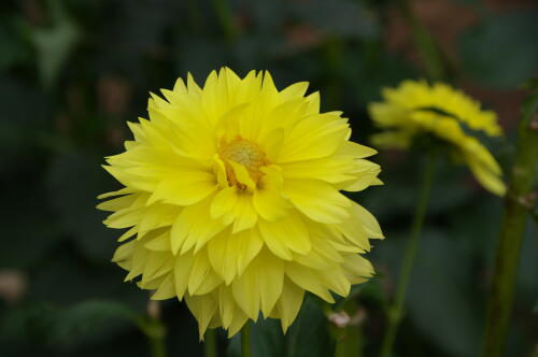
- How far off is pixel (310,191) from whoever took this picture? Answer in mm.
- around 428 mm
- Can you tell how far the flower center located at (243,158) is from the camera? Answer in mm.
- around 446 mm
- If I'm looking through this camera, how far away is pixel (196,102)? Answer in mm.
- around 442 mm
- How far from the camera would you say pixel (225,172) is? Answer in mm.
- around 440 mm
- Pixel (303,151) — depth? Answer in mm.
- around 436 mm
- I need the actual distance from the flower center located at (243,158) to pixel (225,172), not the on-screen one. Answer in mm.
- around 11 mm
